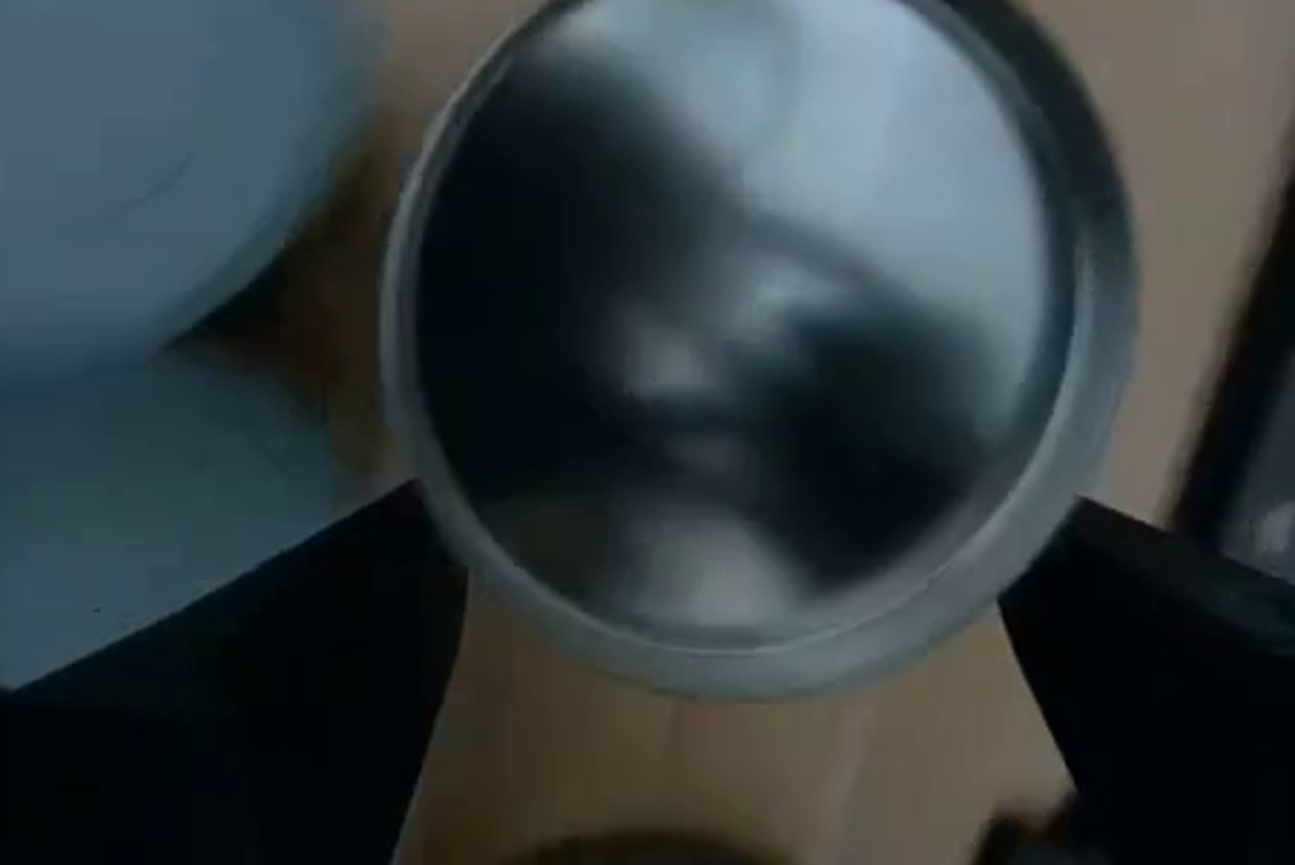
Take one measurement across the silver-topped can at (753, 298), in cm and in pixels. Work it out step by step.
Real size: about 6.2 cm
Endpoints: (488, 60), (1036, 551)
Apparent size = sqrt((1036 - 488)^2 + (551 - 60)^2) = 736 px
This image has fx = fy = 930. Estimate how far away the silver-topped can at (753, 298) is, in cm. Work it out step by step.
Distance from the camera = focal length * real size / apparent size = 930 * 6.2 / 736 = 7.8 cm
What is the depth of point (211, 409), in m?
0.11
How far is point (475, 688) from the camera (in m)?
0.19
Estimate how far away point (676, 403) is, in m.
0.08
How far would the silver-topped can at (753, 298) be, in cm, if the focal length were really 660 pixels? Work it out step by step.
Distance from the camera = focal length * real size / apparent size = 660 * 6.2 / 736 = 5.6 cm
